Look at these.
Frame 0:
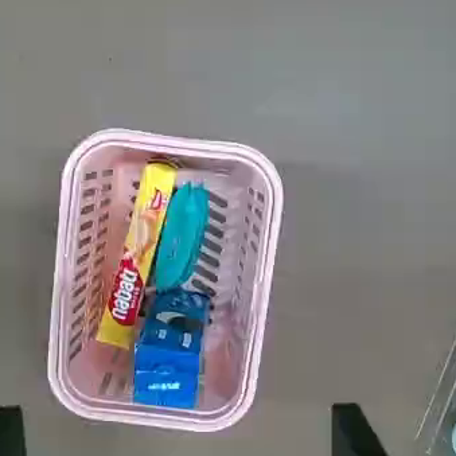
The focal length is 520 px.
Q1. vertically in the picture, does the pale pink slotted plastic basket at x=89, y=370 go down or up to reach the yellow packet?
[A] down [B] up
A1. [B]

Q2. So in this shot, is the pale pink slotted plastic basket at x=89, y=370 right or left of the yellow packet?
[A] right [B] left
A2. [B]

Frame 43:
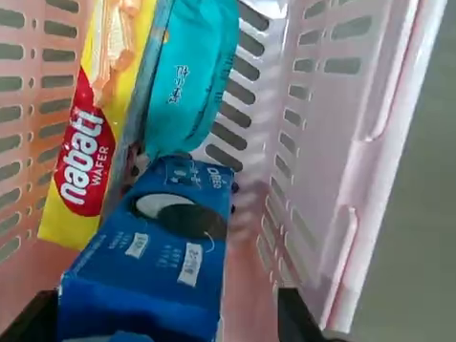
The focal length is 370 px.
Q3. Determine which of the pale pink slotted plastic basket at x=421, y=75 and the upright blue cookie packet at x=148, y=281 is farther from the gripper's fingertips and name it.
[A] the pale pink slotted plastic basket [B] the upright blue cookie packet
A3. [A]

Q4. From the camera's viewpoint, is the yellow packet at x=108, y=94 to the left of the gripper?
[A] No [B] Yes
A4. [B]

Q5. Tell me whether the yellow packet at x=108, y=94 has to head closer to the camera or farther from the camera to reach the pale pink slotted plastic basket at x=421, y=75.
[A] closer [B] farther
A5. [A]

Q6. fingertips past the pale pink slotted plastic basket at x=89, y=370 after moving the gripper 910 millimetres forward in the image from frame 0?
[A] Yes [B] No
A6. [A]

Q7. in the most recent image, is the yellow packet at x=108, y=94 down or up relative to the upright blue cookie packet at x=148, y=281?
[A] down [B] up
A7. [B]

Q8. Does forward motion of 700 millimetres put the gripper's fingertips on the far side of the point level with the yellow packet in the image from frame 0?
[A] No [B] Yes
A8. [B]

